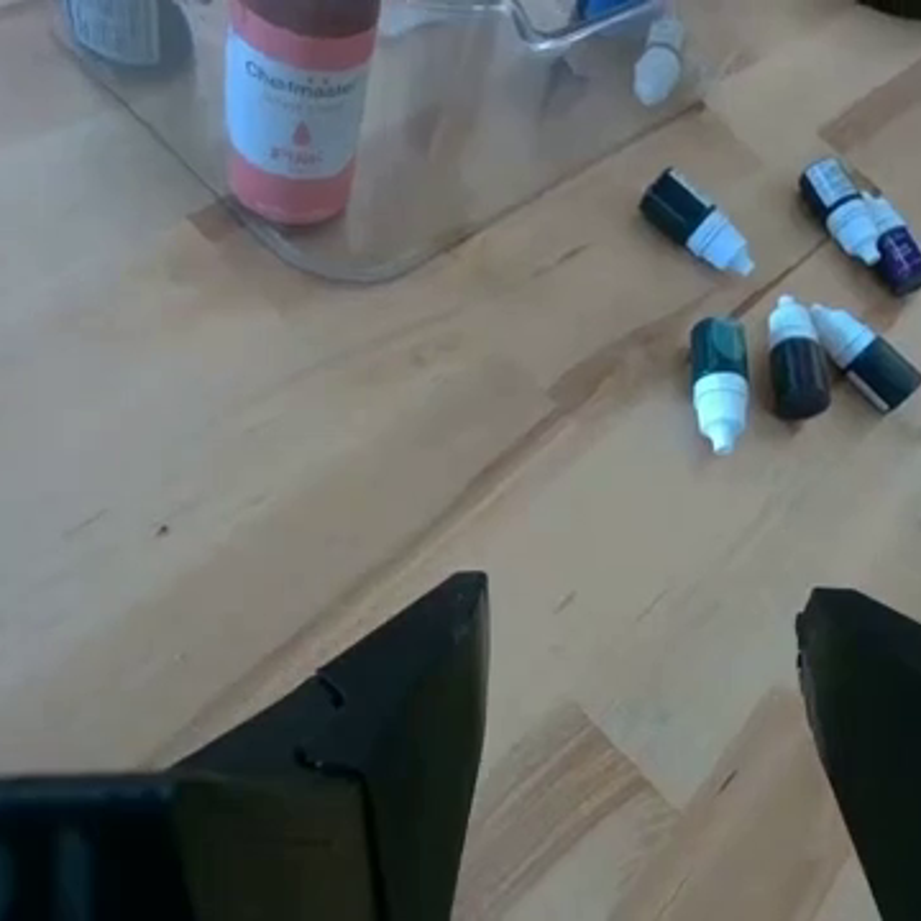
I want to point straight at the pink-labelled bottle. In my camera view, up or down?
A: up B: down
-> A: up
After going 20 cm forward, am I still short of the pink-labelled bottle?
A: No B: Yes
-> A: No
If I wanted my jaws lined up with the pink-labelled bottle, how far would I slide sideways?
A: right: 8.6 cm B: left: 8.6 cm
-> B: left: 8.6 cm
